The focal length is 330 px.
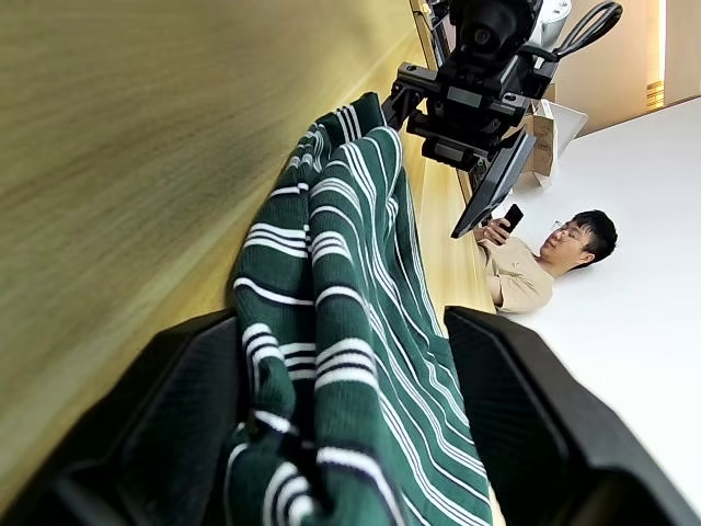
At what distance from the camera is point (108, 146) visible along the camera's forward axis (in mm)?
77

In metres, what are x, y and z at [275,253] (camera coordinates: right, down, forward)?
(-0.025, -0.010, 0.110)

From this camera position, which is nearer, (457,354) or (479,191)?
(457,354)

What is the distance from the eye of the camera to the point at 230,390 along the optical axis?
8.3 cm

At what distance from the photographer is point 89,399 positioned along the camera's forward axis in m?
0.066

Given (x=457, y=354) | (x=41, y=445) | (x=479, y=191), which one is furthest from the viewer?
(x=479, y=191)

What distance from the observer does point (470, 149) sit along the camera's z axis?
0.236 meters

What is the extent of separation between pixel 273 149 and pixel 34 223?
0.092 metres

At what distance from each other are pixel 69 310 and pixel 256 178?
0.077 m

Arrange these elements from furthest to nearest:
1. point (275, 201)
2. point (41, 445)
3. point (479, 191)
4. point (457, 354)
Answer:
point (479, 191) > point (275, 201) > point (457, 354) > point (41, 445)

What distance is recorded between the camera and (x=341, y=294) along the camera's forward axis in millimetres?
99

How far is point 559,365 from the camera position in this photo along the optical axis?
64 millimetres

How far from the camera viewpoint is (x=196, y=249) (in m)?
0.094

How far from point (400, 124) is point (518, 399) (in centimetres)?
22.8

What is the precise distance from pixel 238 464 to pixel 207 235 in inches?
2.46

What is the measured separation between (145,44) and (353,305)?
0.093 meters

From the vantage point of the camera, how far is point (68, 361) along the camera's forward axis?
0.064 m

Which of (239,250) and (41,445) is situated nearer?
(41,445)

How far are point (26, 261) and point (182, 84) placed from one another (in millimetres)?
70

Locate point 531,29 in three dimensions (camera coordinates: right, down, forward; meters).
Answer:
(0.102, -0.145, 0.188)

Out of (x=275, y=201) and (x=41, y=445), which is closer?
(x=41, y=445)

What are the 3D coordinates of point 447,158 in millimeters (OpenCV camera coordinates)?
(71, -93, 247)

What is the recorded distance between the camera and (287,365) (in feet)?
0.309
